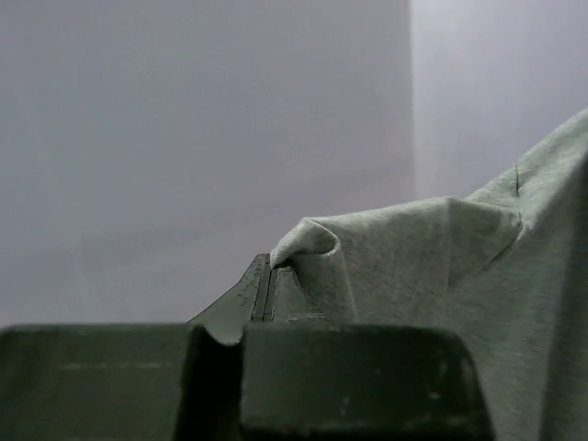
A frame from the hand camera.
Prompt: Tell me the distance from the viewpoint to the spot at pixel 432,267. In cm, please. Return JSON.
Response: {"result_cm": 20.1}

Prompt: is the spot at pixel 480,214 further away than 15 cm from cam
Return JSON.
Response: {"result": true}

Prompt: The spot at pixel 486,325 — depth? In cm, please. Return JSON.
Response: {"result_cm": 23.2}

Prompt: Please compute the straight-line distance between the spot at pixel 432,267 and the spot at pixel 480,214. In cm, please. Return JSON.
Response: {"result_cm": 5.3}

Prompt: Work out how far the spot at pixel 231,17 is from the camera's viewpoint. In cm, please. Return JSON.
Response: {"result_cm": 61.2}

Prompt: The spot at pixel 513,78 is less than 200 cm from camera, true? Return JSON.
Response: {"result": true}

